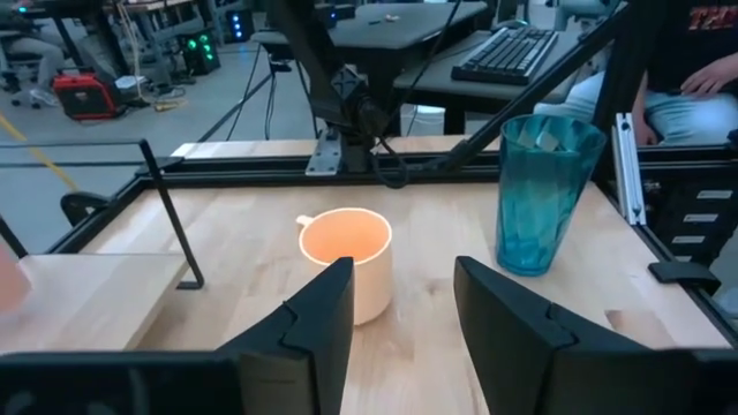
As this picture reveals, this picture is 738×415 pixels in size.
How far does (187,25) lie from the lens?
4.588 metres

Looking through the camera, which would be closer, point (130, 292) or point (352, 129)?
point (130, 292)

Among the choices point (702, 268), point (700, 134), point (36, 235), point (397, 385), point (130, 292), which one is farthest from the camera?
point (36, 235)

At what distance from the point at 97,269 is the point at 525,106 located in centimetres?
54.9

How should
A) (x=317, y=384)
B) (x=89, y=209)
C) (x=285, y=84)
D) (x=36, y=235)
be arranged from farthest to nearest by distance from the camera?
(x=285, y=84), (x=36, y=235), (x=89, y=209), (x=317, y=384)

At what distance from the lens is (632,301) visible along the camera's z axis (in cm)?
36.9

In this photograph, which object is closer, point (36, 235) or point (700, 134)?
point (700, 134)

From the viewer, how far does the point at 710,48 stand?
1229 millimetres

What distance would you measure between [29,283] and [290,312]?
16.57 inches

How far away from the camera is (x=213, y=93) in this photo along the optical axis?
3.976 meters

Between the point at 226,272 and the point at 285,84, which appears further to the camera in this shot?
the point at 285,84

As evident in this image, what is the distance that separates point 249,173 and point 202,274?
234mm

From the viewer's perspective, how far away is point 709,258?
2.003 feet

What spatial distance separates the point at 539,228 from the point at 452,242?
0.377 feet

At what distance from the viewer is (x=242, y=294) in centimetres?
41.2

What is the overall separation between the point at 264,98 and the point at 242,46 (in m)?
2.438

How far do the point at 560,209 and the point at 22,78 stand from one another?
5.097m

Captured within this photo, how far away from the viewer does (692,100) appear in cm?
129.3

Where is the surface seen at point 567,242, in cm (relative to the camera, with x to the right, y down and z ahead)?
(23.7, 3.8, 44.9)

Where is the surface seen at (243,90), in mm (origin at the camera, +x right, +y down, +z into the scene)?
(-1376, -1298, 3999)

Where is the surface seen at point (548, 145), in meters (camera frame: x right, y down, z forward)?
(0.182, -0.068, 0.384)

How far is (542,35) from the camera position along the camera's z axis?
3.151 feet

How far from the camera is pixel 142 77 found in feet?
12.429
